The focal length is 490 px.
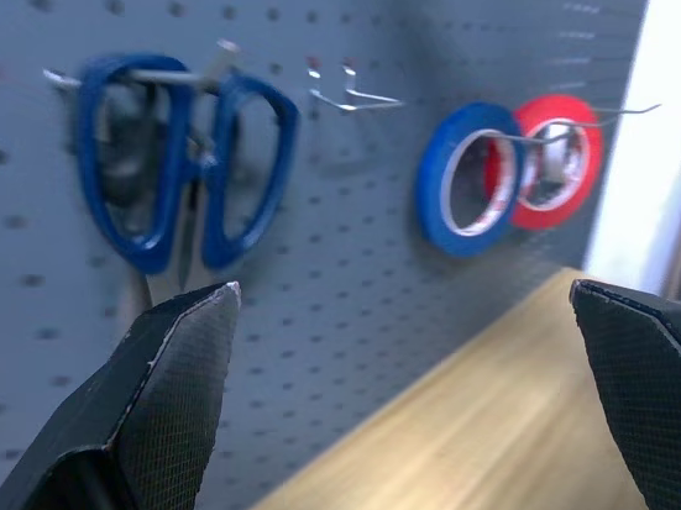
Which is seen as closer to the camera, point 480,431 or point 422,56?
point 422,56

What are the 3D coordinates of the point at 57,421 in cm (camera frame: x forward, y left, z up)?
(6.2, 3.6, -2.1)

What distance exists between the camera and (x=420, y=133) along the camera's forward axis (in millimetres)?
328

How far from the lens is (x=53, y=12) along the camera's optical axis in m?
0.180

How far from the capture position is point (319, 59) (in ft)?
0.864

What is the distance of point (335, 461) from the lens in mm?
353

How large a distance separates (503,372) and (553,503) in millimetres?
130

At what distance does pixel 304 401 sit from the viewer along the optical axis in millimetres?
356

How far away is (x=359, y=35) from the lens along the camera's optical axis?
275 mm

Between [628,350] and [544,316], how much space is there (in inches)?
18.67

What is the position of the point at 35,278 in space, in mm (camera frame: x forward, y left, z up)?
(205, 126, -10)

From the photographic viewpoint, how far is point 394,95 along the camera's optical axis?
0.301m

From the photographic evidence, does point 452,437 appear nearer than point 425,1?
No

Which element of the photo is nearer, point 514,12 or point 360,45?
point 360,45

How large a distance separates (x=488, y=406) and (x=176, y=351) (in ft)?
1.247

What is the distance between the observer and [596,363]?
93 mm
